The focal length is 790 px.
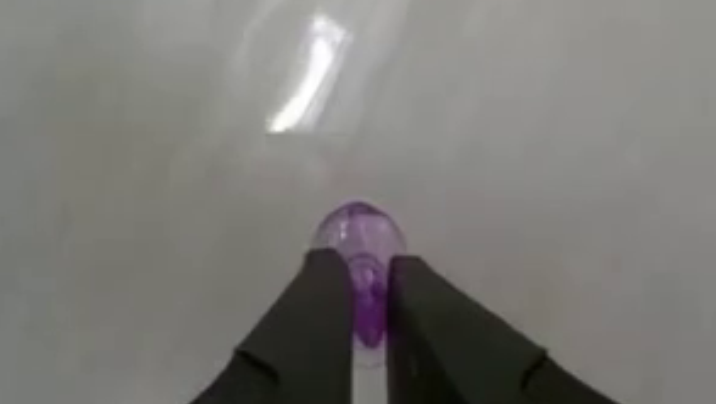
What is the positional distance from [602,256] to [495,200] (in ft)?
0.085

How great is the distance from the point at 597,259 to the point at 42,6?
4.50 inches

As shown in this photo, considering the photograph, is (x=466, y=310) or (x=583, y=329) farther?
(x=583, y=329)

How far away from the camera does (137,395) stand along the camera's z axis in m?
0.139

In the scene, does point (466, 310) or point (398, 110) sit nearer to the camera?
point (466, 310)

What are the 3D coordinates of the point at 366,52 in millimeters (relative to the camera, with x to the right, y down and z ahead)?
(1, -27, 143)

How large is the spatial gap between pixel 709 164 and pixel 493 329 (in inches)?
4.00

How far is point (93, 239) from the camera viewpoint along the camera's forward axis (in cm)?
13.3

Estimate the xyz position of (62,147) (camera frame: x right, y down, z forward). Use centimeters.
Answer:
(-5.0, -0.9, 13.0)

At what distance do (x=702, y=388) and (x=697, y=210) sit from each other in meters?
0.037

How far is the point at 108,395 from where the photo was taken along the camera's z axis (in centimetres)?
13.7

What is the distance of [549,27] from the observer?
0.152m

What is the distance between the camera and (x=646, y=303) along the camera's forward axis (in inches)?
6.50

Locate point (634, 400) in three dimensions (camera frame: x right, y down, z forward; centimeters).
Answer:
(5.6, 4.0, 16.7)

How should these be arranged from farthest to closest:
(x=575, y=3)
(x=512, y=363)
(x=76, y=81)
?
(x=575, y=3), (x=76, y=81), (x=512, y=363)

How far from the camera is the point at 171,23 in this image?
0.436 feet

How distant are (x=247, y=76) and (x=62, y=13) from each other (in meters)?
0.033

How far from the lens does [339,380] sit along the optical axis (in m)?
0.072

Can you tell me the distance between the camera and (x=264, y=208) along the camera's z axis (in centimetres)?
14.1

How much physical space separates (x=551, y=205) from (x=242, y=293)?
62 mm

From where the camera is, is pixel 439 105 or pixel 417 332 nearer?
pixel 417 332

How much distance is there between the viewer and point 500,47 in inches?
5.91

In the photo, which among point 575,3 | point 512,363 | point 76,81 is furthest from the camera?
point 575,3
